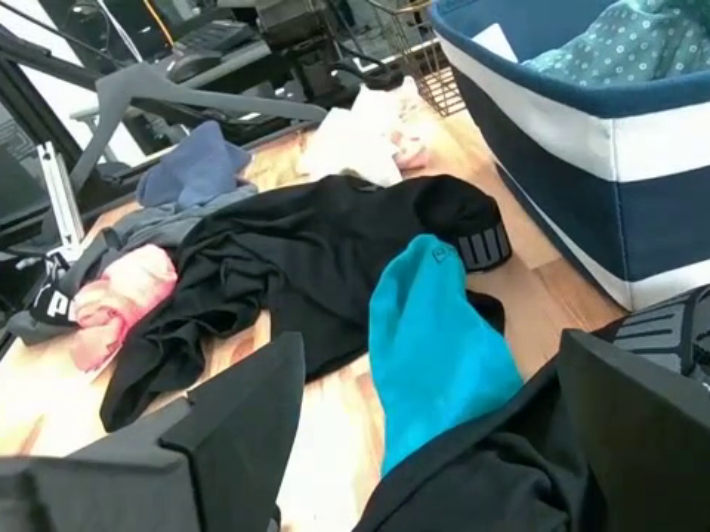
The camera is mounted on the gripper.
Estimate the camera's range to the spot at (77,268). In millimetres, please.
Approximately 468 millimeters
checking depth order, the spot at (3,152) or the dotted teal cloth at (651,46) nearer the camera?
The dotted teal cloth at (651,46)
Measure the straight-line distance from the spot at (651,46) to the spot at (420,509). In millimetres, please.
Approximately 250 millimeters
